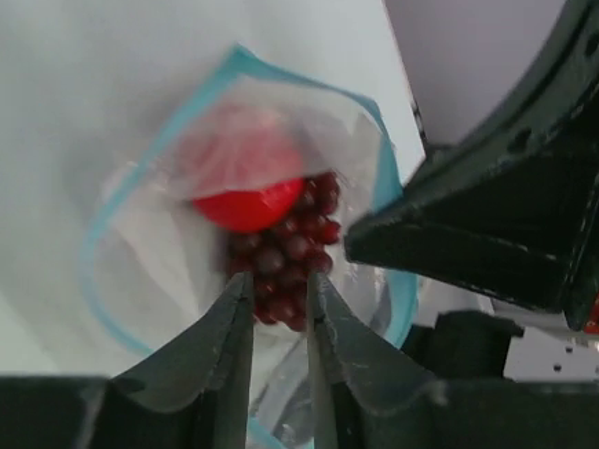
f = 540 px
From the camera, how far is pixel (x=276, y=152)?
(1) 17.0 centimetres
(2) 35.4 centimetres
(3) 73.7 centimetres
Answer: (2)
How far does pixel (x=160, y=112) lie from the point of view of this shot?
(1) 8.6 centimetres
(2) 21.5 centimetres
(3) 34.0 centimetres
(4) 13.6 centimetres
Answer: (3)
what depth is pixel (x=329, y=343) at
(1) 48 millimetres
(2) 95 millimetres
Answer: (2)
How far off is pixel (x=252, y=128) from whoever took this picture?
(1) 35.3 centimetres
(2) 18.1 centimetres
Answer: (1)
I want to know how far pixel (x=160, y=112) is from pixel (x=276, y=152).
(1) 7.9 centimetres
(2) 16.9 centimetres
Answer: (1)
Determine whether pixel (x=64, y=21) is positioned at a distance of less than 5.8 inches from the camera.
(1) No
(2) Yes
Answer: (1)
